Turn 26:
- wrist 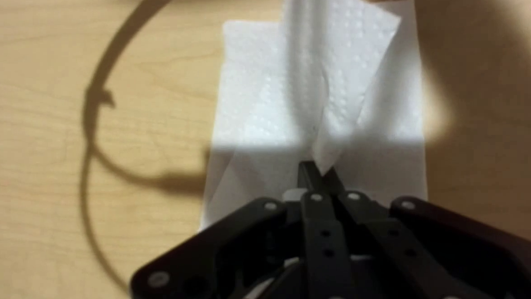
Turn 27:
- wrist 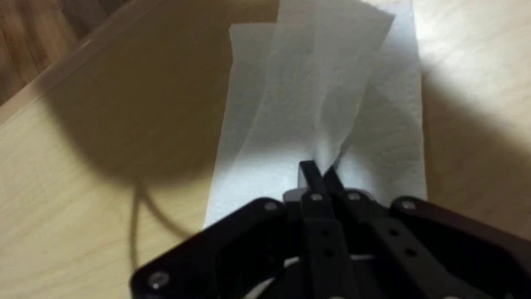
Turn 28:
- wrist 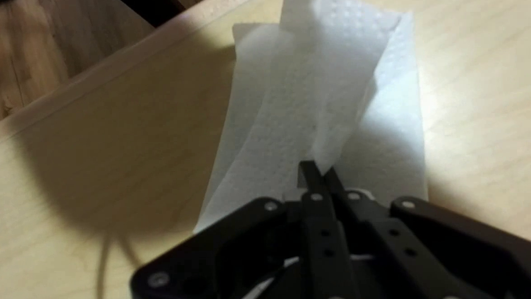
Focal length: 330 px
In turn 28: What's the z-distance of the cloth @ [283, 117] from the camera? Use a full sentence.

The cloth @ [283, 117] appears at a camera distance of 17 cm.

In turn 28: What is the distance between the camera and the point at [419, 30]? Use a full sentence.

In camera coordinates, the point at [419, 30] has a depth of 17 cm.

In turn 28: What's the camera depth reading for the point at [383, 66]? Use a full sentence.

The z-distance from the camera to the point at [383, 66] is 17 cm.

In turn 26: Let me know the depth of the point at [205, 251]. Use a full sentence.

The estimated depth of the point at [205, 251] from the camera is 10 cm.

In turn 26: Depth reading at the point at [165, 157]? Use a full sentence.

The distance from the camera to the point at [165, 157] comes out to 19 cm.

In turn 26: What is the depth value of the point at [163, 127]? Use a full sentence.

The estimated depth of the point at [163, 127] from the camera is 19 cm.

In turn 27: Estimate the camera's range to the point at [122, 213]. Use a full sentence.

Relative to the camera, the point at [122, 213] sits at a depth of 22 cm.

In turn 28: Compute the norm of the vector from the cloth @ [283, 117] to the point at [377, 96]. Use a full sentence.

The segment joining the cloth @ [283, 117] and the point at [377, 96] has a length of 5 cm.

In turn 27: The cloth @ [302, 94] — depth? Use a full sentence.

The distance between the lens and the cloth @ [302, 94] is 17 cm.

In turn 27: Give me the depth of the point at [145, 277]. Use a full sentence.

The point at [145, 277] is at a depth of 9 cm.

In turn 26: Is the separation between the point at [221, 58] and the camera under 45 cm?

Yes.

